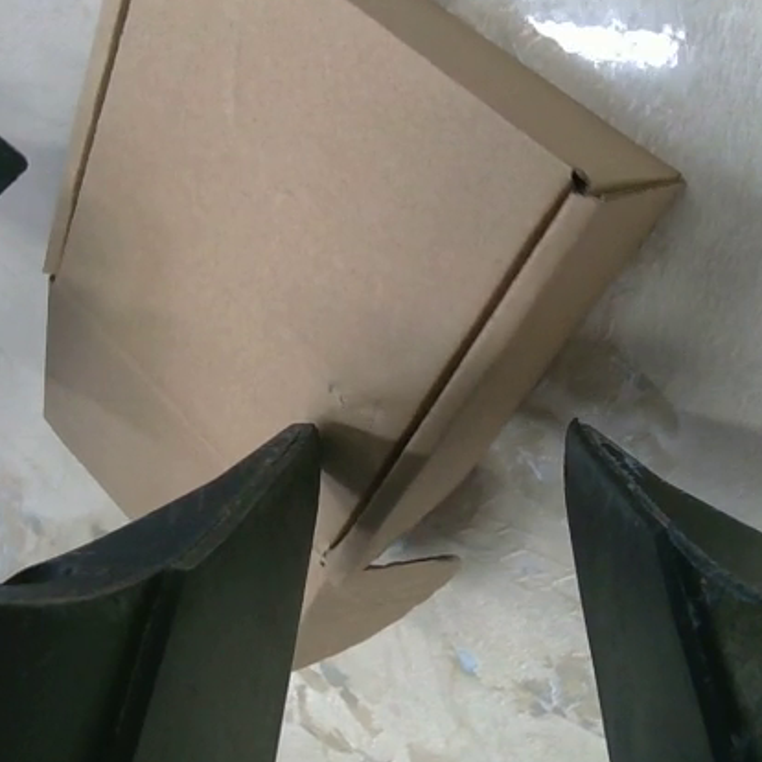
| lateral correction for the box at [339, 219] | Left. |
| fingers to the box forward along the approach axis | 22mm. |
